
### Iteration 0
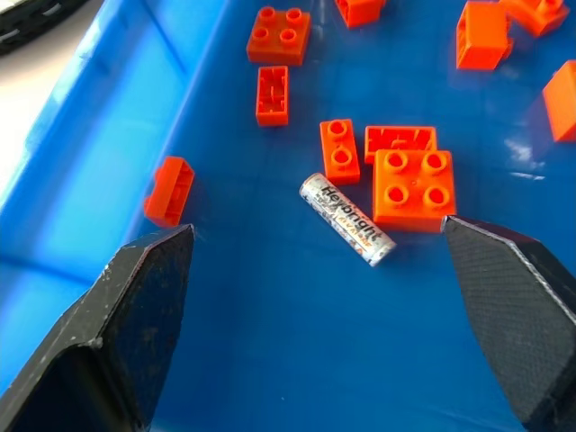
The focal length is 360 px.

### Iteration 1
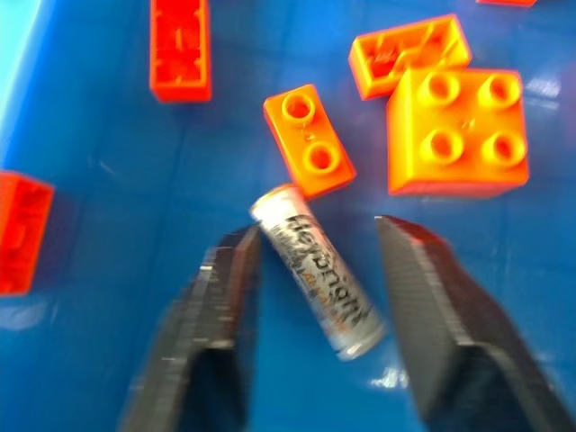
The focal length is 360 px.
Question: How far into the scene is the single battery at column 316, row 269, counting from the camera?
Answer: Approximately 3.6 in.

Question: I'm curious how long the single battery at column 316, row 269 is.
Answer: Approximately 1.9 in.

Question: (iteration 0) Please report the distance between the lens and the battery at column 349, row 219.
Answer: Approximately 5.8 in.

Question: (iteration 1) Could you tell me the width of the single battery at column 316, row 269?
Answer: Approximately 0.5 in.

